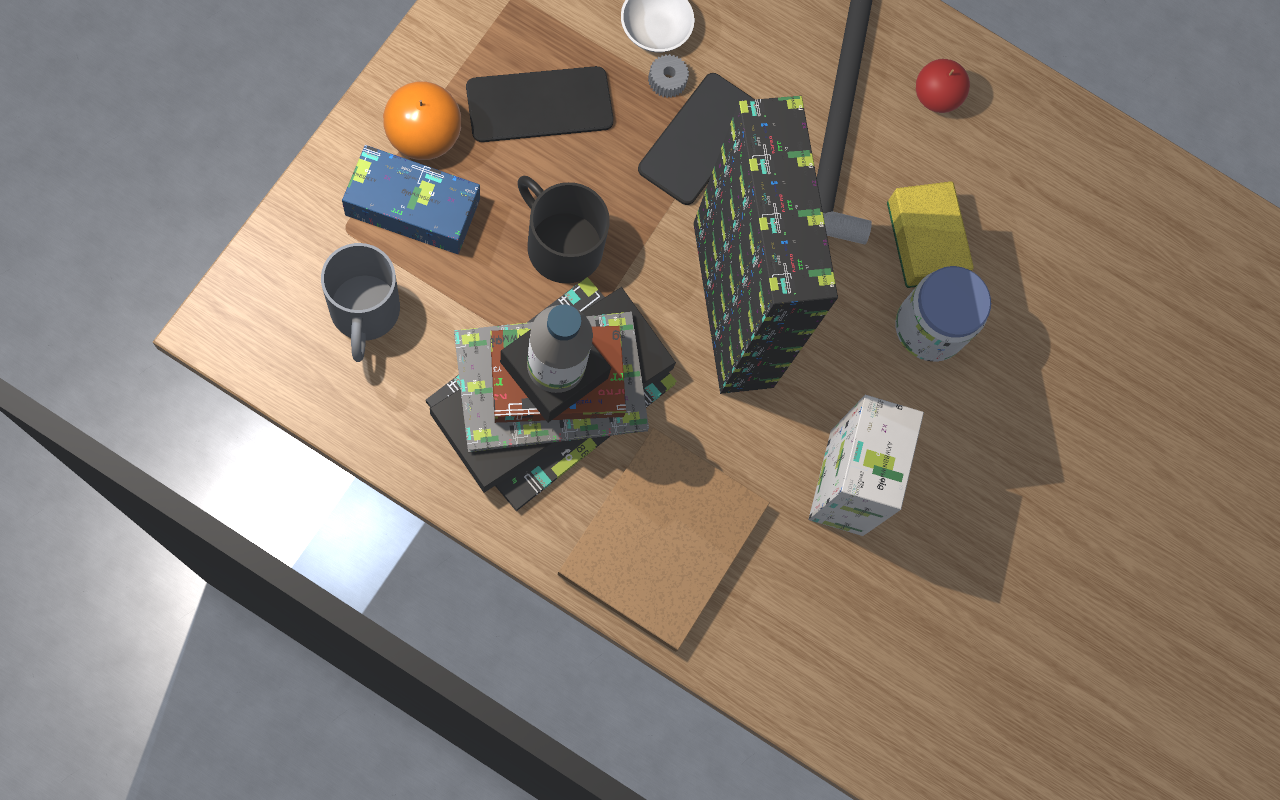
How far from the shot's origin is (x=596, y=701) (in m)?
2.448

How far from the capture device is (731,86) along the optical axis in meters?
1.719

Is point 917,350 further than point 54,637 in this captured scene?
No

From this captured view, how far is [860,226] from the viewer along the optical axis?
5.488ft

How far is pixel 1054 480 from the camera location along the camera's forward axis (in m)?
1.649

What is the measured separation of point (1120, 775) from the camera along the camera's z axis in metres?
1.575

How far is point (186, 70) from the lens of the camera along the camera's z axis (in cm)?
265.0

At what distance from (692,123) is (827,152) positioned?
153 mm

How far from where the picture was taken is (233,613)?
242.4 cm

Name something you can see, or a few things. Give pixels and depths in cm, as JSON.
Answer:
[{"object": "jar", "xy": [943, 313], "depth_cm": 158.1}, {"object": "mug", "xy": [361, 289], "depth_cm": 161.9}]

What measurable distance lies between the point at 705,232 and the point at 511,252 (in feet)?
0.693

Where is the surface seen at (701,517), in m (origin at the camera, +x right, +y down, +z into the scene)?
(0.063, 0.121, 1.577)

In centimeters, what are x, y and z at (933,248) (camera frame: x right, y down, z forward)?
(31.8, -16.4, 166.2)

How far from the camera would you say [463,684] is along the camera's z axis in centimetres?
128.6

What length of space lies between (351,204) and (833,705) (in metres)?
0.719

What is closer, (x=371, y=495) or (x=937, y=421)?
(x=937, y=421)

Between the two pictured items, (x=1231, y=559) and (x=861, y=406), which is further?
(x=1231, y=559)

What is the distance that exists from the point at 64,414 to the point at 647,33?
127.7 cm
